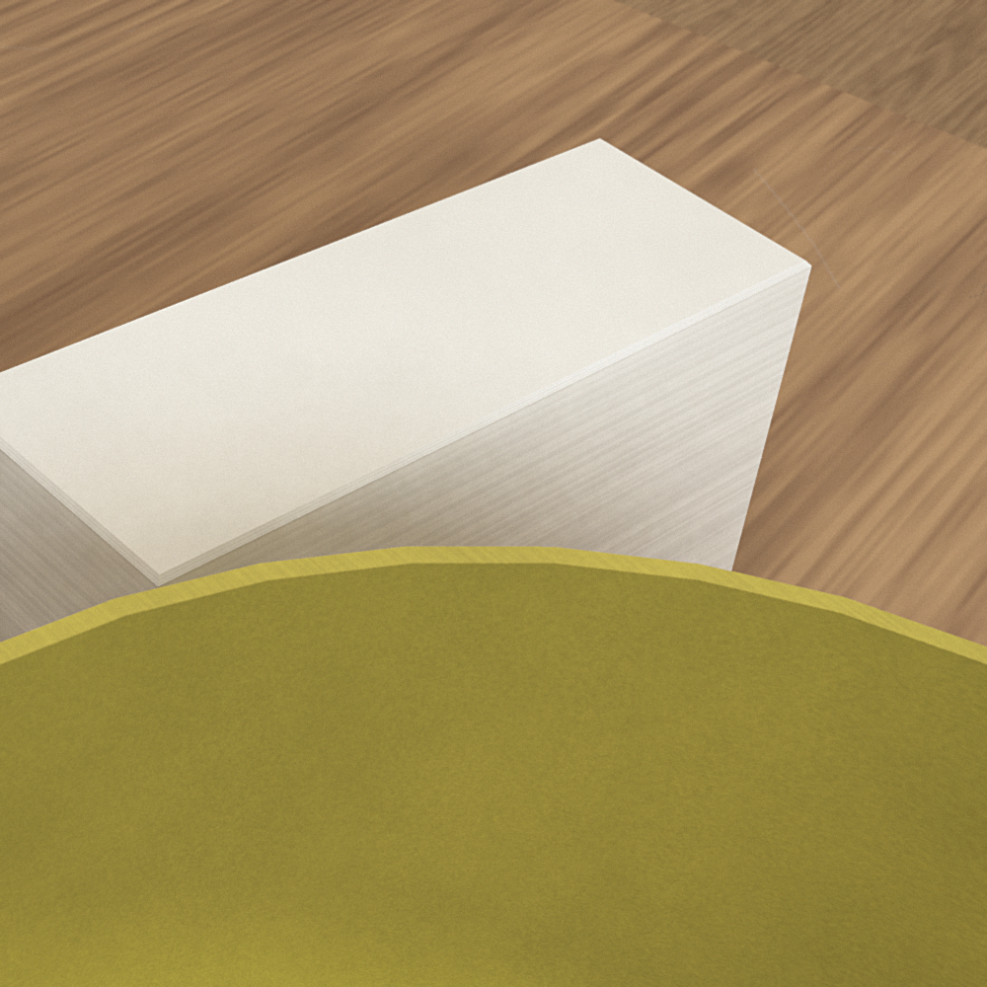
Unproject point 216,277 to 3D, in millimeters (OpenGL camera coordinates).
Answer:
(-65, 51, -486)

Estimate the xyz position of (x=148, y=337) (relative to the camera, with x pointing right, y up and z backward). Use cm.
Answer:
(-5.5, 2.5, -32.8)

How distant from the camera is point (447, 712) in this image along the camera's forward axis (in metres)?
0.253

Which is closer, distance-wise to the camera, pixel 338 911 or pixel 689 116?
pixel 338 911

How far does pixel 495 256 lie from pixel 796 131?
0.243 m

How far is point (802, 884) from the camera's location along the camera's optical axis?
0.871 ft

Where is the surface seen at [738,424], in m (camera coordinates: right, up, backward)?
(0.046, 0.013, -0.386)

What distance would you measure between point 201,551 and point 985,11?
2.349 meters

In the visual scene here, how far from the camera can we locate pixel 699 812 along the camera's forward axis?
0.263 m

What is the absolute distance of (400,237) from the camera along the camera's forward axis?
0.361 metres

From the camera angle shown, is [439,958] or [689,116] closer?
[439,958]

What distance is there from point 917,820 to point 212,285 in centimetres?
27.3

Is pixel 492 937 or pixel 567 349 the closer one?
pixel 492 937

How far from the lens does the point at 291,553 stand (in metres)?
0.303

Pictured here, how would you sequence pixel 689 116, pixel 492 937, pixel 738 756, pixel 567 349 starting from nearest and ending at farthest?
pixel 738 756 → pixel 492 937 → pixel 567 349 → pixel 689 116

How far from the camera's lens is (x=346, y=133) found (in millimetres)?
546

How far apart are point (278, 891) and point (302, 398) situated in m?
0.086

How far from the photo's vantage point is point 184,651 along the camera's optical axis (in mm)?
233

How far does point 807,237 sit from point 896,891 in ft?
0.984

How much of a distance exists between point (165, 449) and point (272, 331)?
0.036 metres

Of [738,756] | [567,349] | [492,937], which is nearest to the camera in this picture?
[738,756]

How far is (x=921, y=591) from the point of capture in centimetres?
42.8

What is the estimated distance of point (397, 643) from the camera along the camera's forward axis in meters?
0.245
